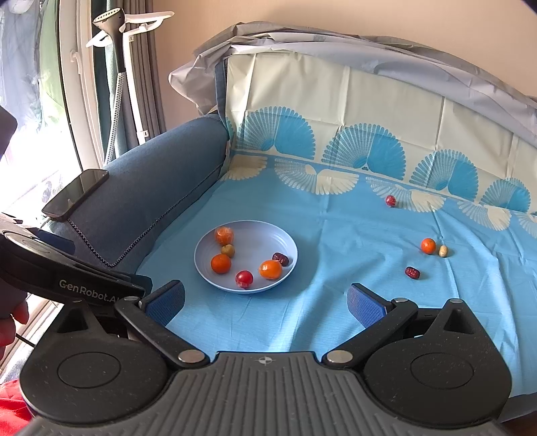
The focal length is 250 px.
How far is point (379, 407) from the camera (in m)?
0.038
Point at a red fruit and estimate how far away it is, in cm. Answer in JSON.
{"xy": [390, 200], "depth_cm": 62.9}
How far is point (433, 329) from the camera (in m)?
0.062
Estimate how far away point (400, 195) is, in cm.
68.1
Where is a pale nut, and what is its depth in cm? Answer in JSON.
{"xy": [443, 251], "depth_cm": 47.4}
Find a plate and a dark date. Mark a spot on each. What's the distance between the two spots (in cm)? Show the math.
Plate: at (254, 235), depth ≈ 54.2 cm
Dark date: at (412, 272), depth ≈ 43.2 cm
Offset across the image ≈ 32.2 cm
Depth offset = 54.2 - 43.2 = 11.0 cm
Straight-line distance = √(offset across the image² + depth offset²) = √(32.2² + 11.0²) = 34.0 cm
